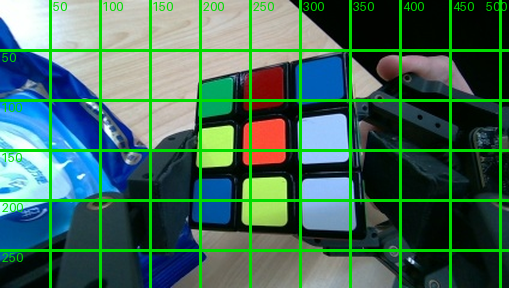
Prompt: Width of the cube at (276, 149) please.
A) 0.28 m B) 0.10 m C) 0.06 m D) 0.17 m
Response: C

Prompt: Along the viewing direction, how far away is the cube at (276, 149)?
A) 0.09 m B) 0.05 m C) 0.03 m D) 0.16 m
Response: A

